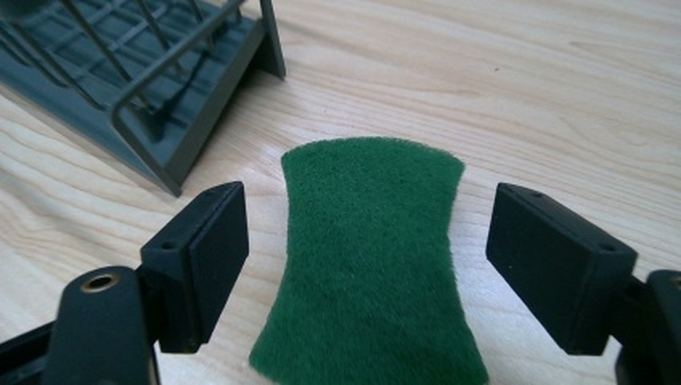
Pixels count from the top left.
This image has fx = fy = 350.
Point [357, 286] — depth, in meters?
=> 0.118 m.
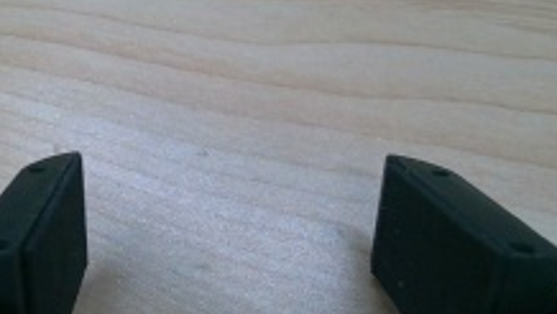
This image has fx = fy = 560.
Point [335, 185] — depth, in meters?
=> 0.122 m.
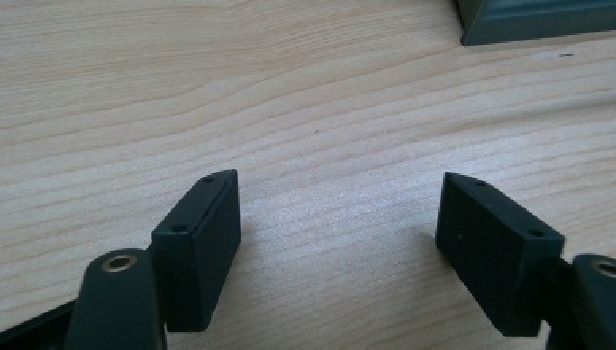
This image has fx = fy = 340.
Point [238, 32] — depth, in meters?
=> 0.155 m.
